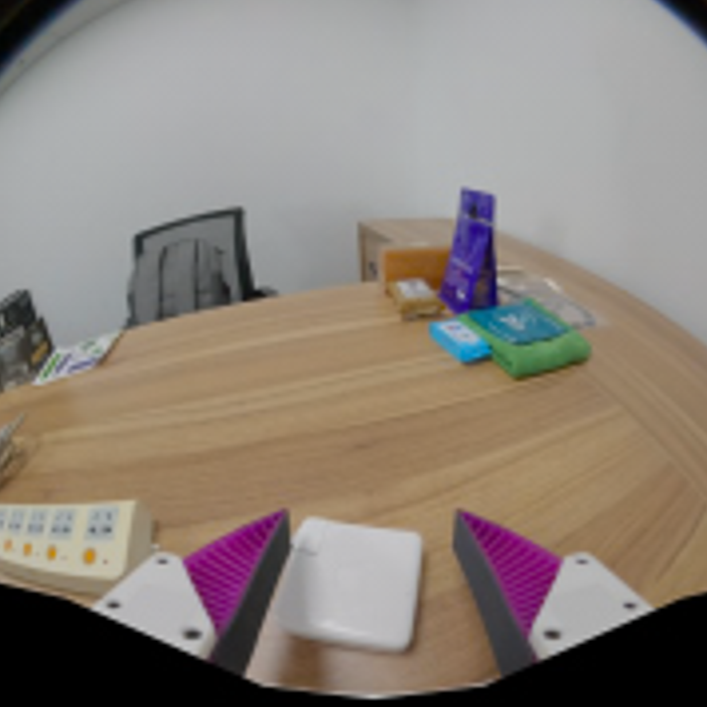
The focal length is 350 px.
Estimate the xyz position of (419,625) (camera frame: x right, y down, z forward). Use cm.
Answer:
(3.7, 15.9, 15.5)

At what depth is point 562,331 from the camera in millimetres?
407

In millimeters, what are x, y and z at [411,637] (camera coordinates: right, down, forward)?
(29, 151, 137)

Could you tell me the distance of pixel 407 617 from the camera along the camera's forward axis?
144mm

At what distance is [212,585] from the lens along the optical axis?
0.082 meters

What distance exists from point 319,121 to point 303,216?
0.489m

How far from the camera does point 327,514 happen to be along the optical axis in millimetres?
236

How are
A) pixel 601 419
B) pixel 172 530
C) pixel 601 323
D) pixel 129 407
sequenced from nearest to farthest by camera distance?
pixel 172 530
pixel 601 419
pixel 129 407
pixel 601 323

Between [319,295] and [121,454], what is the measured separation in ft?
1.404

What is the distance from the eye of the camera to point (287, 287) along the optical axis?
1695mm

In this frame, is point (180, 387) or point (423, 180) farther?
point (423, 180)

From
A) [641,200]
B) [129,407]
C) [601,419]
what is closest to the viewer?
[601,419]

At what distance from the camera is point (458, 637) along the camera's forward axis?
5.68 inches

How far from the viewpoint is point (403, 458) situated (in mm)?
279

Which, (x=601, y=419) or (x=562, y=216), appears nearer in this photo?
(x=601, y=419)

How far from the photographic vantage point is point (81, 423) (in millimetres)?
336

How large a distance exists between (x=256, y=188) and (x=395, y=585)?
63.89 inches

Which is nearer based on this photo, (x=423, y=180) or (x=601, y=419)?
(x=601, y=419)

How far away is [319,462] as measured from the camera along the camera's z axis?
0.281 m

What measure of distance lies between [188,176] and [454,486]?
5.355 feet

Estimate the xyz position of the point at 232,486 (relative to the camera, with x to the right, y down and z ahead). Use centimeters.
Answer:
(-10.2, 10.8, 26.1)

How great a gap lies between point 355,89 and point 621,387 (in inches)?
65.68

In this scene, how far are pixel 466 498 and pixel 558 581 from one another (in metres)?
0.173
